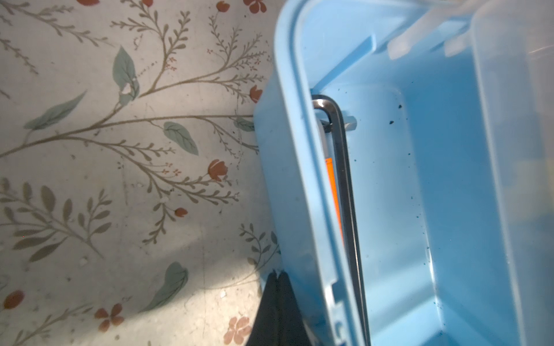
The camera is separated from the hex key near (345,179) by thirteen centimetres.
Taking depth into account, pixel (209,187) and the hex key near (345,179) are nine centimetres apart.
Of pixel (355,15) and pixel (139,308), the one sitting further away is pixel (139,308).
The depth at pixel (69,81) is ten centimetres.
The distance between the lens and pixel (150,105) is eleven centimetres.
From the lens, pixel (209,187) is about twelve centimetres away.
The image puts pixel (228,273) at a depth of twelve centimetres.
